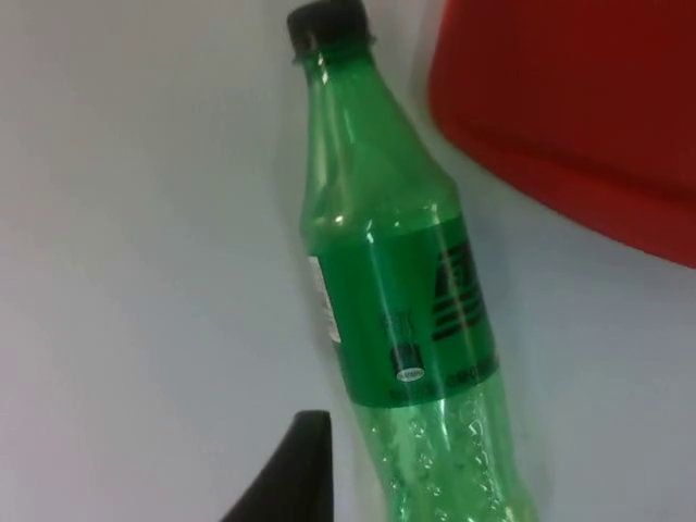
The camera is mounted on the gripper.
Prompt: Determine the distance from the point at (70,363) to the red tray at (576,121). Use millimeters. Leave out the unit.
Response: 235

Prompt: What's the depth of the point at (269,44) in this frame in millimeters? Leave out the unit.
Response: 270

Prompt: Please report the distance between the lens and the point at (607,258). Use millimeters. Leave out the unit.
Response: 303

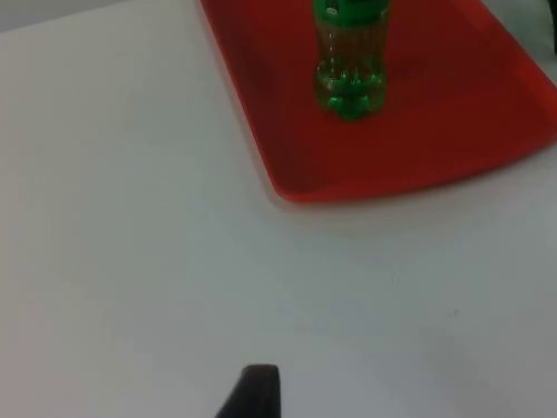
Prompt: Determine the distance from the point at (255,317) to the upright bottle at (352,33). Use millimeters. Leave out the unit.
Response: 225

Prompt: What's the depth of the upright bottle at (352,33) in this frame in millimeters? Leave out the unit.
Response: 521

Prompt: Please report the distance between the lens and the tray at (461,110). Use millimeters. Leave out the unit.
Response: 582

